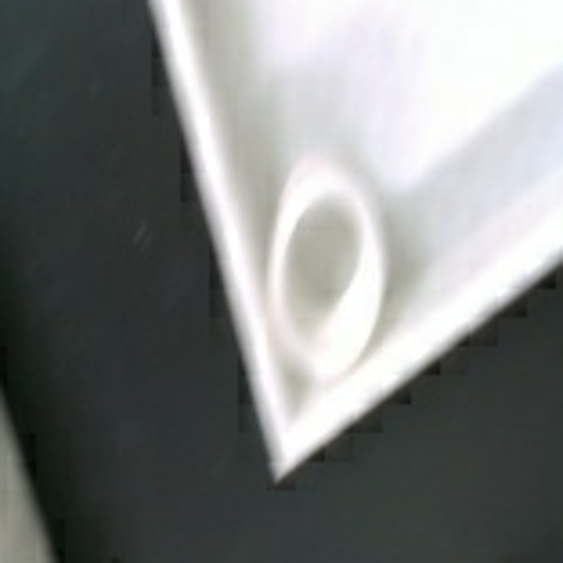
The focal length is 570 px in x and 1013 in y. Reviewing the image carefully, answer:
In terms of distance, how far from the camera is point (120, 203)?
0.19m

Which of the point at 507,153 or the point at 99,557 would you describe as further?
the point at 99,557

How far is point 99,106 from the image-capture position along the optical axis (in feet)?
0.60

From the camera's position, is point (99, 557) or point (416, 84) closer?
point (416, 84)

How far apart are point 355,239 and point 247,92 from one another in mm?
43

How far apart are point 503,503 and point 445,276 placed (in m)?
0.06

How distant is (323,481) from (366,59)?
0.08 m

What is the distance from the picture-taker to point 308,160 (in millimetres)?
181

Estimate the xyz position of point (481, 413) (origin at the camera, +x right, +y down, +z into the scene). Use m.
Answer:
(0.070, 0.026, 0.195)

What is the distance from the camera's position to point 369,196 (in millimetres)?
182

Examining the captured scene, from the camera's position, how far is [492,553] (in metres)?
0.20

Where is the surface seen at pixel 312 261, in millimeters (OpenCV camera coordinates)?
(10, -4, 184)

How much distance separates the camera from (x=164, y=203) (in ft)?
0.61

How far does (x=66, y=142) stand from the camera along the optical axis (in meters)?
0.18

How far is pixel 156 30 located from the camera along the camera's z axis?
0.18m

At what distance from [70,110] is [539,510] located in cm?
17.7

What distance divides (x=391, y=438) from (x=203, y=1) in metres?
0.10

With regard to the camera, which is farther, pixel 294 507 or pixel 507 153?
pixel 294 507

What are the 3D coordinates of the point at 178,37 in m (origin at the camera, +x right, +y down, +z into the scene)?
(-0.026, -0.035, 0.150)

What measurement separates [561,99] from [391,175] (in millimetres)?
56

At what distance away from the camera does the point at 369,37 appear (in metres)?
0.17
